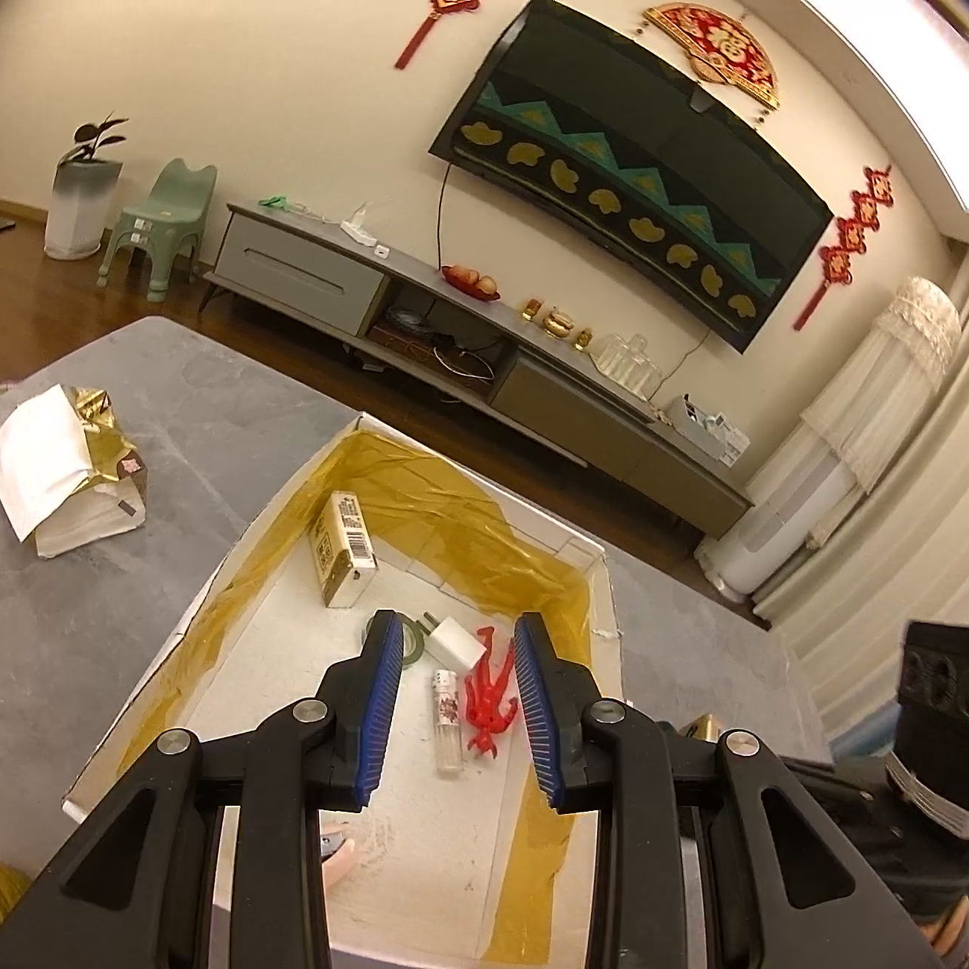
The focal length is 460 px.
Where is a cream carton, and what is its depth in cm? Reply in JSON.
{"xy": [343, 548], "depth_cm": 31.6}
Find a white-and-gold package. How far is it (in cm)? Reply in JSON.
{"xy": [62, 470], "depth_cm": 21.9}
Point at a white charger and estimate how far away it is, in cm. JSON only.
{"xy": [455, 642], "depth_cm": 34.2}
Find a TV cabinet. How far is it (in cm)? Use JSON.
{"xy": [458, 329], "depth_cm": 168.2}
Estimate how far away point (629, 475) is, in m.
1.609
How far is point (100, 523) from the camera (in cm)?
25.5
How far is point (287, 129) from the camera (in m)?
1.233
